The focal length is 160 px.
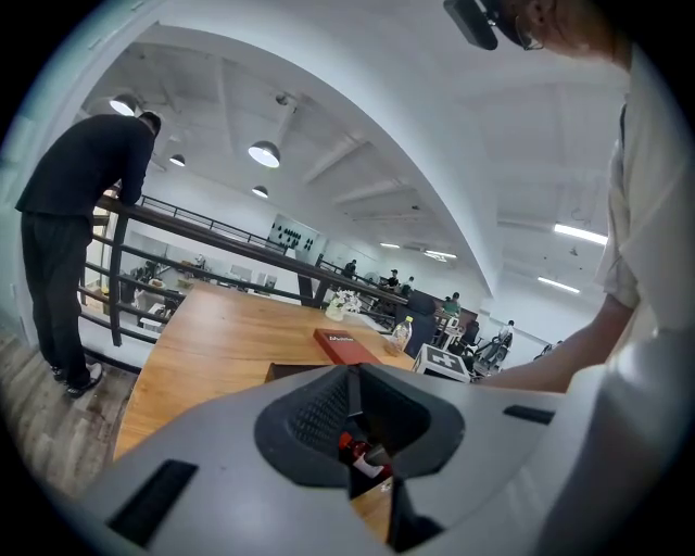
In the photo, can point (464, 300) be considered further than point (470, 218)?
Yes

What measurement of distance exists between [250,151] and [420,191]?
93.96 inches

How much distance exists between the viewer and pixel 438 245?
17.231 feet

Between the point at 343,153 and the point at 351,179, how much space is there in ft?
3.74

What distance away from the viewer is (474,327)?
4.39 meters

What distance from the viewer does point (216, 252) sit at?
445.9cm

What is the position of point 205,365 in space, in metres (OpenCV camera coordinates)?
(-0.303, 0.183, 0.256)

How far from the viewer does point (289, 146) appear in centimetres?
349.4

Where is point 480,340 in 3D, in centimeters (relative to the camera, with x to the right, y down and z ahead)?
(424.9, 199.9, 428.7)

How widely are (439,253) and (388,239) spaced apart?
1.90 m

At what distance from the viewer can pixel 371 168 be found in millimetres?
3479

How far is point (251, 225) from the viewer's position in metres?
5.18

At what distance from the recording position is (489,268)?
3229 millimetres

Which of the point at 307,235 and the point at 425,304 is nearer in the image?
the point at 425,304

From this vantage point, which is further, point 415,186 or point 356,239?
point 356,239

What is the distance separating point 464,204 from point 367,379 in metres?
2.64

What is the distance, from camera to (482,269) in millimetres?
2843
